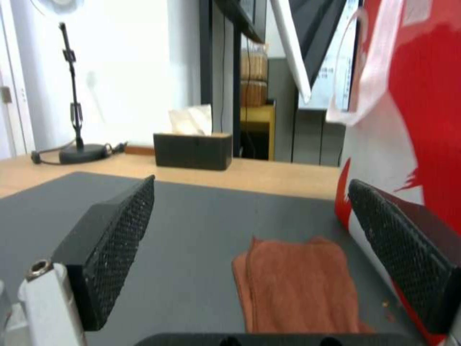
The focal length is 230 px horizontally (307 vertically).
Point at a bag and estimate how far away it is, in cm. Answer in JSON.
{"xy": [402, 147], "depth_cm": 25.0}
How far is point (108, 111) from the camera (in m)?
0.948
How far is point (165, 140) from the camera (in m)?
0.715
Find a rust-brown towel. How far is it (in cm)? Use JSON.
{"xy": [297, 289], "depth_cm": 24.1}
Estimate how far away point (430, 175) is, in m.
0.216
